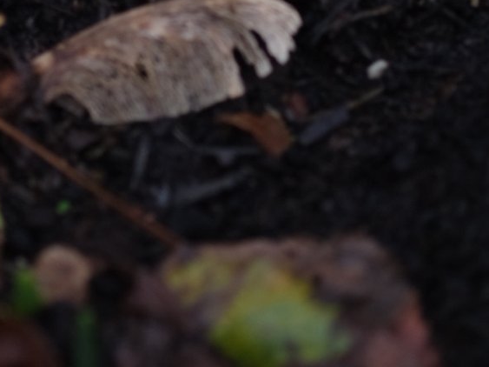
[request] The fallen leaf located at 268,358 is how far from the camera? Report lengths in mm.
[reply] 476 millimetres
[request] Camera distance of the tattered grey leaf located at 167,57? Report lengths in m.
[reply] 0.53 metres
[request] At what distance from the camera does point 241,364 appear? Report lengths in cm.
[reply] 48 centimetres
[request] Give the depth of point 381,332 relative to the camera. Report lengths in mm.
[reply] 477 millimetres
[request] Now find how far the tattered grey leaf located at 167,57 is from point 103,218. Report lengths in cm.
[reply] 3 centimetres
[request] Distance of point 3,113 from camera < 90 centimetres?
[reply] yes
